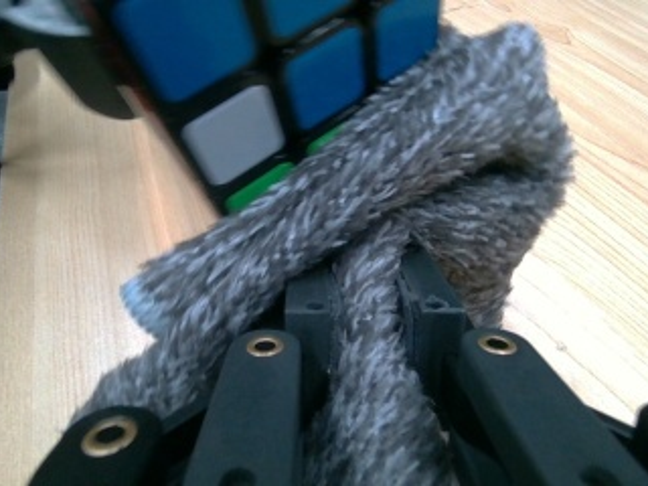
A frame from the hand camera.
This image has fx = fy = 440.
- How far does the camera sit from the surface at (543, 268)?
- The camera is 210 millimetres from the surface at (543, 268).
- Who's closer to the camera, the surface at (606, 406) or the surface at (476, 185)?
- The nearer one is the surface at (476, 185).
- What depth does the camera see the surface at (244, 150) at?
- Somewhere near 93 millimetres.
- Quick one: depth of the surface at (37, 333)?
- Roughly 196 millimetres.
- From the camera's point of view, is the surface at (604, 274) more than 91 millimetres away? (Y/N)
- Y
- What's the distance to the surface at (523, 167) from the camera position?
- The surface at (523, 167) sits about 95 millimetres away.
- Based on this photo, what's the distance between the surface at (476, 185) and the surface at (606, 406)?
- Close to 131 millimetres.
